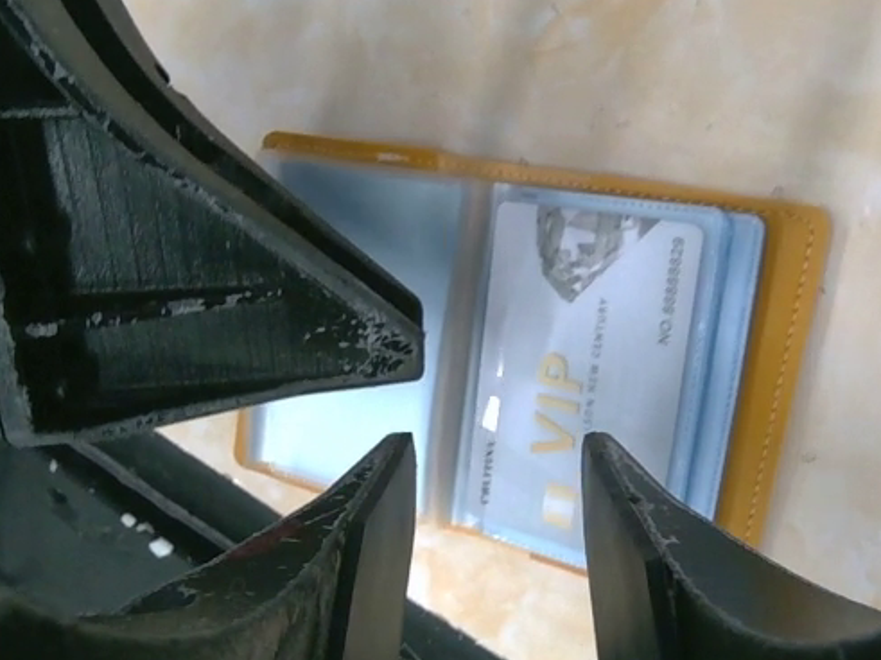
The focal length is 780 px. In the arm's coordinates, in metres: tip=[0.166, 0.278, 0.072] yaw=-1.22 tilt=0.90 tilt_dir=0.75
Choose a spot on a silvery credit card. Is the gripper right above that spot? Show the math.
Silvery credit card: pixel (594, 271)
Spot straight below the gripper: (588, 413)
Offset right in the image ≈ 0.002 m
Offset up in the image ≈ 0.034 m
Image right, in the arm's axes = (cos(yaw), sin(yaw)) = (cos(-1.22), sin(-1.22)) = (0.344, -0.939)
Image up, in the arm's axes = (-sin(yaw), cos(yaw)) = (0.939, 0.344)
Move = offset right × image right + offset up × image up = 0.002 × (0.344, -0.939) + 0.034 × (0.939, 0.344) = (0.033, 0.010) m
Target = tip + move = (0.166, 0.278) + (0.033, 0.010) = (0.199, 0.288) m
Distance to move = √(0.033² + 0.010²) = 0.034 m
Lined up (within 0.02 m)? 0.034 ≥ 0.02, so no
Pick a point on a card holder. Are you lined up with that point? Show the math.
Card holder: pixel (409, 199)
Spot straight below the gripper: (588, 413)
Offset right in the image ≈ -0.054 m
Offset up in the image ≈ 0.055 m
Image right, in the arm's axes = (cos(yaw), sin(yaw)) = (cos(-1.22), sin(-1.22)) = (0.344, -0.939)
Image up, in the arm's axes = (-sin(yaw), cos(yaw)) = (0.939, 0.344)
Move = offset right × image right + offset up × image up = -0.054 × (0.344, -0.939) + 0.055 × (0.939, 0.344) = (0.033, 0.070) m
Target = tip + move = (0.166, 0.278) + (0.033, 0.070) = (0.199, 0.348) m
Distance to move = √(0.033² + 0.070²) = 0.077 m
Lined up (within 0.02 m)? 0.077 ≥ 0.02, so no
